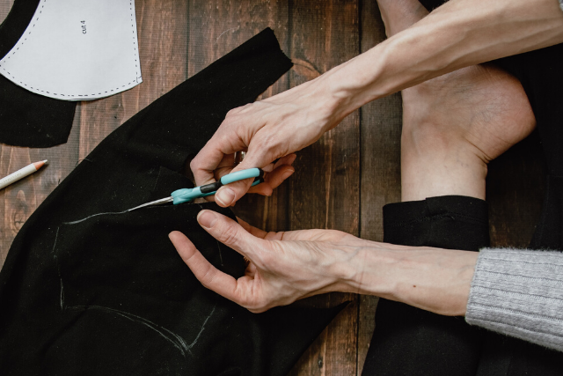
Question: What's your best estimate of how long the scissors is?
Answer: 12.5cm.

